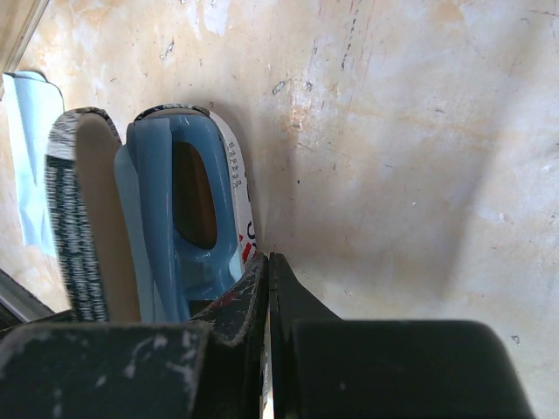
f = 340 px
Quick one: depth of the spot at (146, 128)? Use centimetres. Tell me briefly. About 12.3cm from the camera.
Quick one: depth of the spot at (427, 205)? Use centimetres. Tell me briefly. About 11.2cm from the camera.
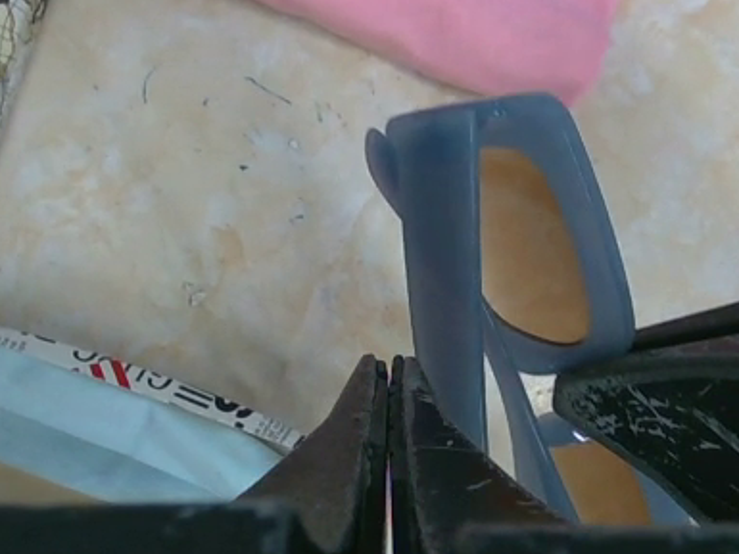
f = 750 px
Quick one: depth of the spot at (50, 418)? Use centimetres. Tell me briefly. About 30.1cm from the camera.
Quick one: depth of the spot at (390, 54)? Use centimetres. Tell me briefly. About 35.4cm from the camera.
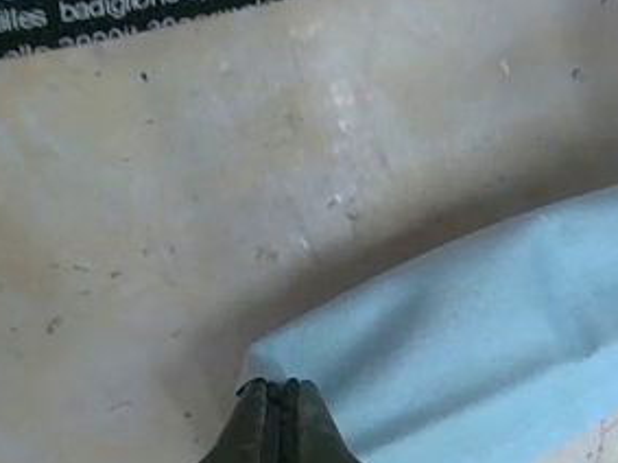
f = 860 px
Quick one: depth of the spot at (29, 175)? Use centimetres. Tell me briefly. About 15.2cm from the camera.
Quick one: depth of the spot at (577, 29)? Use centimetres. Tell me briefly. About 18.2cm from the camera.
